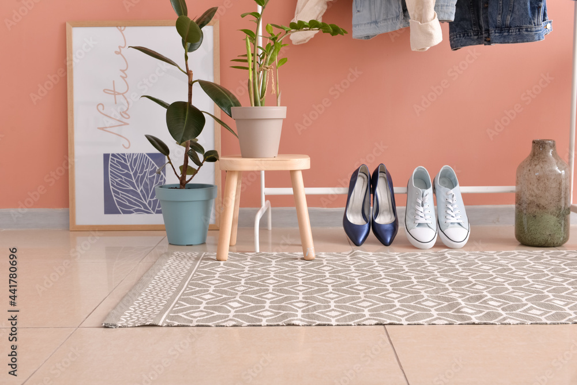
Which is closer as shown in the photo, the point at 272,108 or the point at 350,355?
the point at 350,355

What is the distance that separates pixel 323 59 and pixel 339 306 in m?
1.35

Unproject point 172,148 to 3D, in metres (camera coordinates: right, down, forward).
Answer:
(-0.54, -0.20, 2.24)

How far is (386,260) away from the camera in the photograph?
1.64 m

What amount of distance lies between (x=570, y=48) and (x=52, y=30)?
235cm

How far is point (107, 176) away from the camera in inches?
88.6

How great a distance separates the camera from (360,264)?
1.60m

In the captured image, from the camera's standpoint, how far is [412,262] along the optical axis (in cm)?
162

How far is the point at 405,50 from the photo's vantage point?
2.21 m

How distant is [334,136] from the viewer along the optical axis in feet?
7.42

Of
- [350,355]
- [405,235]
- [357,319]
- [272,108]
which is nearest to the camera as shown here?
[350,355]

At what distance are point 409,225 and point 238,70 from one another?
104 centimetres

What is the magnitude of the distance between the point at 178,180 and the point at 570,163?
5.65 feet

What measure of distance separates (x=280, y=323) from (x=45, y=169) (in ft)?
5.48

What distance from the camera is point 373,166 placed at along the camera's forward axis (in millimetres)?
2270

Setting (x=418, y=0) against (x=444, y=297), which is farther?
(x=418, y=0)

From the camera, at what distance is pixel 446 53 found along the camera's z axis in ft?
7.25

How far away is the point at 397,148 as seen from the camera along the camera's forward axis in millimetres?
2264

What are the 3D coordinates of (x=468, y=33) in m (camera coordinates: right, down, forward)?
(0.71, -0.63, 1.93)

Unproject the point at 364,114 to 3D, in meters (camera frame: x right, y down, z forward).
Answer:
(0.35, -0.36, 2.25)

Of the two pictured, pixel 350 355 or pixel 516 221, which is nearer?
pixel 350 355

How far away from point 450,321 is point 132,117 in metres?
1.69

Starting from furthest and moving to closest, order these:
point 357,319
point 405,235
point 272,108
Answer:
point 405,235
point 272,108
point 357,319
